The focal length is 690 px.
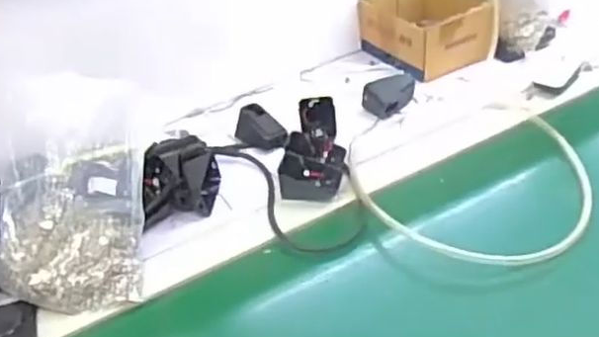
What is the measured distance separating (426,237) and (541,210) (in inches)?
5.14

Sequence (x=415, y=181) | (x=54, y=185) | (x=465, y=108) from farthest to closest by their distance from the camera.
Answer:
(x=465, y=108) > (x=415, y=181) > (x=54, y=185)

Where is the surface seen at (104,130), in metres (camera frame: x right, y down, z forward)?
(-0.214, -0.041, 0.745)

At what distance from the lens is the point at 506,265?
722 millimetres

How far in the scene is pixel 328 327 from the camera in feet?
2.354

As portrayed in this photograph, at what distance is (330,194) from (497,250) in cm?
18.7

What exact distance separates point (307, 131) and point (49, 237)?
1.068ft

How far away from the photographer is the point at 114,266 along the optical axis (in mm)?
668

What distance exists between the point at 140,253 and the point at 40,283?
0.104m

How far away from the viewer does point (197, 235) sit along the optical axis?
725 millimetres

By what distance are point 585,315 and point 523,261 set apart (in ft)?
0.248

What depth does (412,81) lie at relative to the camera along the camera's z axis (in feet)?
2.971

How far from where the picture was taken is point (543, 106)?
0.876 metres

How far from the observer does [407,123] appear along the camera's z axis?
86.8 cm

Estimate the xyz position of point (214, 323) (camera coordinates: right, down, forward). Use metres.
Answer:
(-0.084, 0.155, 0.684)

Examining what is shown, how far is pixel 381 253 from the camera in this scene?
73.0cm

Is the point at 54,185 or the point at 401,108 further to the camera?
the point at 401,108

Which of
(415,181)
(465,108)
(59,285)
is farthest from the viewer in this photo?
(465,108)

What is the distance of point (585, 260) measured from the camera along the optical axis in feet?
2.312

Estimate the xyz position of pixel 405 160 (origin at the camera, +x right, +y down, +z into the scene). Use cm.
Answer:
(12.0, -0.9, 79.4)

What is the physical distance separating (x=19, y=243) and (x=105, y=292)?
93 millimetres

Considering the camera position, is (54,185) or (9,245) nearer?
(9,245)

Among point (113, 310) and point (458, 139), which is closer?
point (113, 310)
